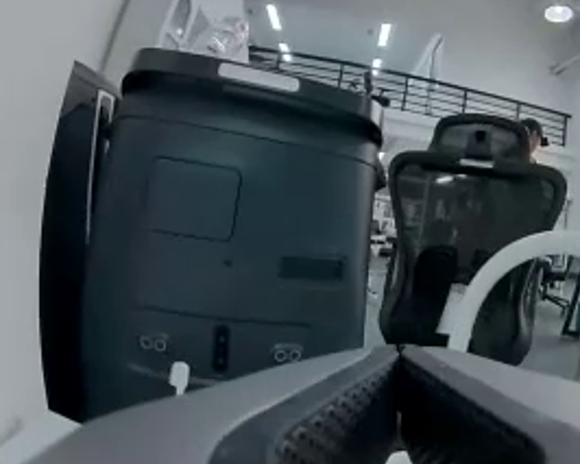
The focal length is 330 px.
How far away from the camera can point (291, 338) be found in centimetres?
60.5

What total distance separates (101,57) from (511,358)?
2.203 metres

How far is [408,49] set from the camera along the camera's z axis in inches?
199.05

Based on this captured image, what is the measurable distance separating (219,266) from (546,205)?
2.687ft

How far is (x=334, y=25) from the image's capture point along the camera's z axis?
5132mm

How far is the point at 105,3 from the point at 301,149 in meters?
1.629

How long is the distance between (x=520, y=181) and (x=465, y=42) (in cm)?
568.1

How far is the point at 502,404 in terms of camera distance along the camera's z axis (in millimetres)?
62

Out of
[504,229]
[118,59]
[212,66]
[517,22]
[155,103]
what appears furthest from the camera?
[517,22]

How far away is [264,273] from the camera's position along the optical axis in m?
0.587

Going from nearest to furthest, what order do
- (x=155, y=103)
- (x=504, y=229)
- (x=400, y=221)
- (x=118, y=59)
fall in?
(x=155, y=103) < (x=504, y=229) < (x=400, y=221) < (x=118, y=59)

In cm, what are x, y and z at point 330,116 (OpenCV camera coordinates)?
(6.6, -20.7, 56.9)

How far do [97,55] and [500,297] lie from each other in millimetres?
2057

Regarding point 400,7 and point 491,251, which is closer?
point 491,251

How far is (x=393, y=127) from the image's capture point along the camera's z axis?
5377mm

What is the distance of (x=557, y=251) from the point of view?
5.89 inches

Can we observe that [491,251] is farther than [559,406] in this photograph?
Yes

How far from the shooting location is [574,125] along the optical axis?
4.603 m

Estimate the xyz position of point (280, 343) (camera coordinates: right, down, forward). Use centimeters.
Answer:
(-2.2, 19.9, 60.2)

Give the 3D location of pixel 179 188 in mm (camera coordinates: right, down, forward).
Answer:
(-186, -70, 566)

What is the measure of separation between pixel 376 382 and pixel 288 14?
20.963ft

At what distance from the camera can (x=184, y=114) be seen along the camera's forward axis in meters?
0.560

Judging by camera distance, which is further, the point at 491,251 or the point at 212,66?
the point at 491,251
